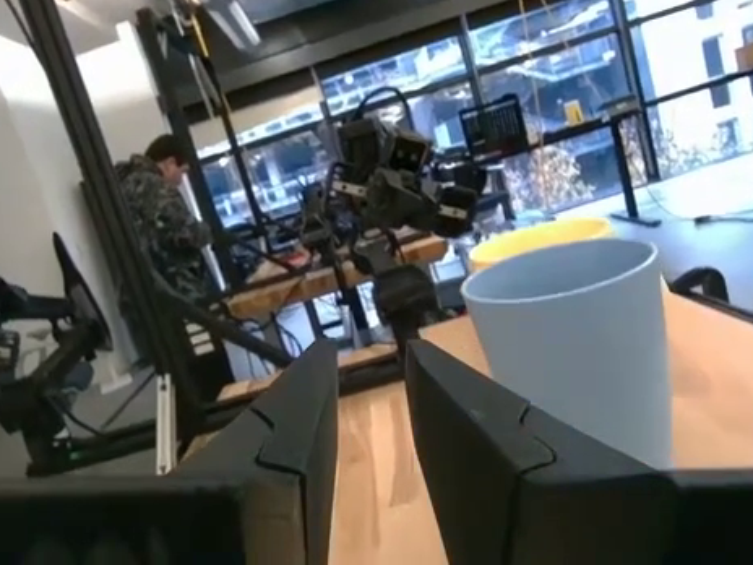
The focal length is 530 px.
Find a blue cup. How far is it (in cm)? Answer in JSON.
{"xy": [572, 346], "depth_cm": 19.1}
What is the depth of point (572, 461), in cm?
6.2
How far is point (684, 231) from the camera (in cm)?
382.8
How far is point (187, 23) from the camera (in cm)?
218.7
